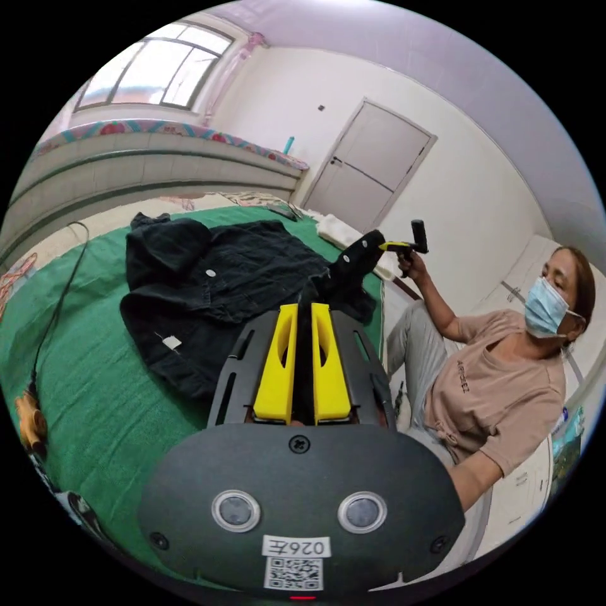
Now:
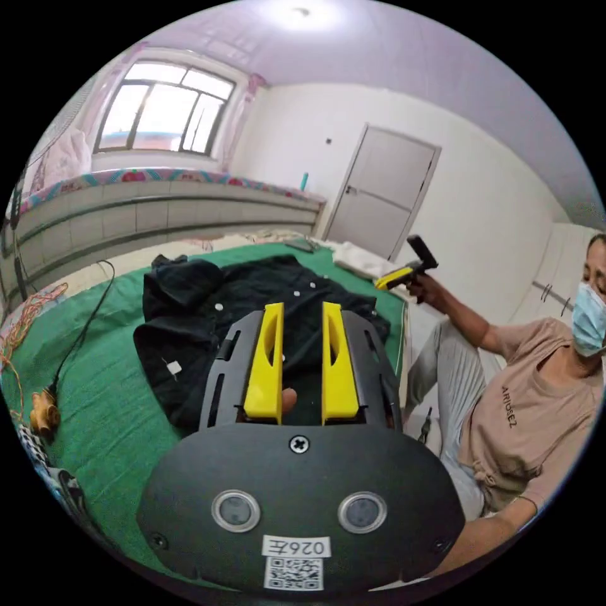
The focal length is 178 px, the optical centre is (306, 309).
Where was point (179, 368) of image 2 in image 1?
[178, 343]
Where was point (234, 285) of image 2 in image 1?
[223, 249]
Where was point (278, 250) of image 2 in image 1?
[264, 215]
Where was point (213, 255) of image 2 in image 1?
[196, 215]
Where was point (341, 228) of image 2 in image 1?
[320, 197]
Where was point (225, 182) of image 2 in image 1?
[208, 138]
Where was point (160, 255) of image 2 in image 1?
[140, 214]
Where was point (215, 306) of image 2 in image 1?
[206, 272]
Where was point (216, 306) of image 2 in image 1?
[207, 272]
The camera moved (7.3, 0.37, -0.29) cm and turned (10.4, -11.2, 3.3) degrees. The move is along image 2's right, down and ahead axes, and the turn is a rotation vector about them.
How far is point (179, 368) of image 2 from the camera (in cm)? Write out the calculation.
Same point in image 1: (178, 343)
Lens distortion: too large to triangulate
Depth by eye: about 24.9 cm
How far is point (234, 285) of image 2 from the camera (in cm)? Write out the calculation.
Same point in image 1: (223, 249)
Lens distortion: too large to triangulate
Depth by eye: about 51.1 cm
